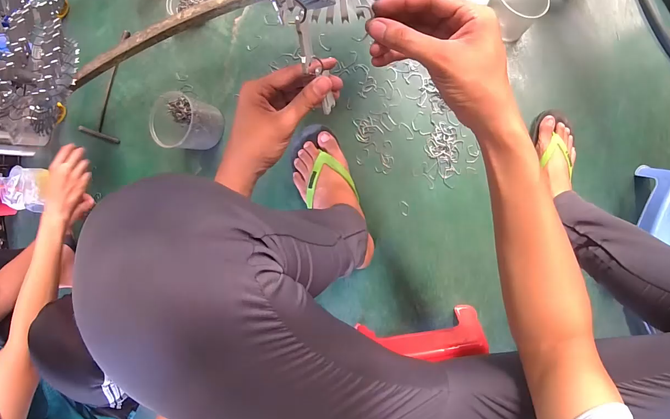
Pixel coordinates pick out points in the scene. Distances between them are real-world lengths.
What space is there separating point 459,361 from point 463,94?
34.0cm

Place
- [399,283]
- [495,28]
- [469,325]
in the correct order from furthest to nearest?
[399,283] > [469,325] > [495,28]

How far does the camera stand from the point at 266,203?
655 millimetres

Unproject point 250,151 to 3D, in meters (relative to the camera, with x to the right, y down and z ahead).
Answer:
(-0.083, -0.056, 0.324)

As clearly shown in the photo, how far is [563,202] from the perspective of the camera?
47.8 centimetres

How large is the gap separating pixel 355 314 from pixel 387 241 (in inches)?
6.54

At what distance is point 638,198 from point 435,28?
0.69 metres

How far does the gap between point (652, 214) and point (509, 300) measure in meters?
0.46

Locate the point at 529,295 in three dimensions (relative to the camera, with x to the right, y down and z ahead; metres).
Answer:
(0.179, 0.084, 0.273)

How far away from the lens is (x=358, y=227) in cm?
51.9

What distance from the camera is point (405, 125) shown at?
61.6 cm

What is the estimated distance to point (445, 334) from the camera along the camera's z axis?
0.55 m

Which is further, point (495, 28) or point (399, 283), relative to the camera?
point (399, 283)

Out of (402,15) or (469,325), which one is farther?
(469,325)

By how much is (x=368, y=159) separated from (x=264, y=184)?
0.21 meters

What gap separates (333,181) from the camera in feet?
1.95

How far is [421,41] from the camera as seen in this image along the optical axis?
21.9 centimetres

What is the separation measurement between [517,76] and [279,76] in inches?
19.92

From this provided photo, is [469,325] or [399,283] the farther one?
[399,283]

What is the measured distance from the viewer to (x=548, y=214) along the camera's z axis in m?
0.25

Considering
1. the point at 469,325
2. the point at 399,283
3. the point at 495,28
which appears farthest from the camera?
the point at 399,283

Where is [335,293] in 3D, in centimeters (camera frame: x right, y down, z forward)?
(-0.2, 16.8, 66.6)

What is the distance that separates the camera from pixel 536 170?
0.796 ft
